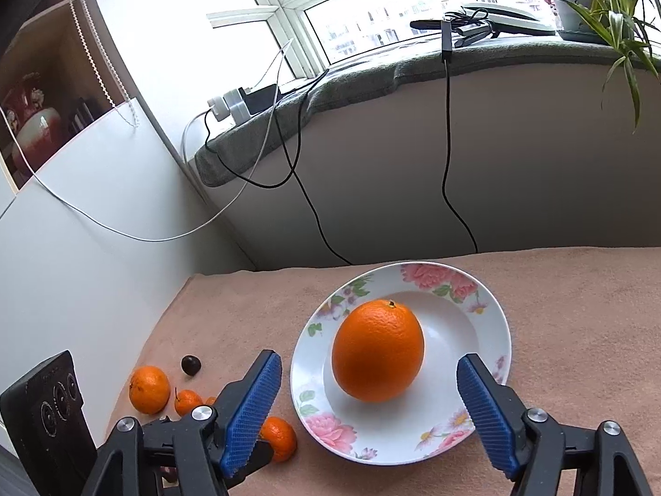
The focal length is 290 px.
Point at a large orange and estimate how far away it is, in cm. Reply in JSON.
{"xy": [378, 351], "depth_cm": 17.7}
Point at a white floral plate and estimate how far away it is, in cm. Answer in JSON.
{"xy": [485, 308], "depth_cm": 21.1}
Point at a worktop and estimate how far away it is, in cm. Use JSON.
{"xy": [597, 359], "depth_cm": 16.5}
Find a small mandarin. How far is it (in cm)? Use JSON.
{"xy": [278, 438], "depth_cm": 20.0}
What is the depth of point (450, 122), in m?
0.29
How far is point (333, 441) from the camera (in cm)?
18.1
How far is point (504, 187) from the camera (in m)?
0.35
